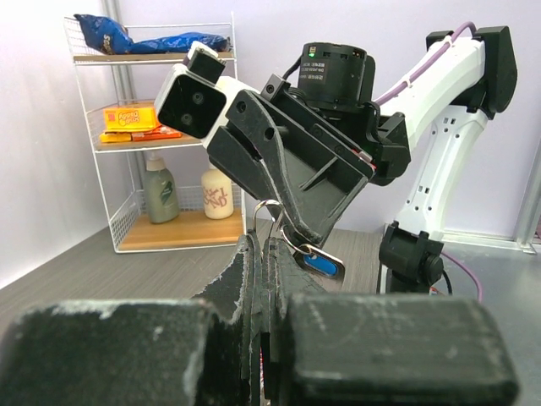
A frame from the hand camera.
quick q: the spot at pixel (396, 256) farther from cam than the spot at pixel (521, 222)?

no

Out of the spot at pixel (403, 264) and the spot at pixel (385, 61), which is closer in?

the spot at pixel (403, 264)

What is the depth value of the spot at pixel (222, 40)?

0.646 metres

I need to know: is the spot at pixel (144, 268) over 0.98 metres from the camera?

no

Less than 1.2 metres between the lens and the spot at pixel (358, 277)?

yes

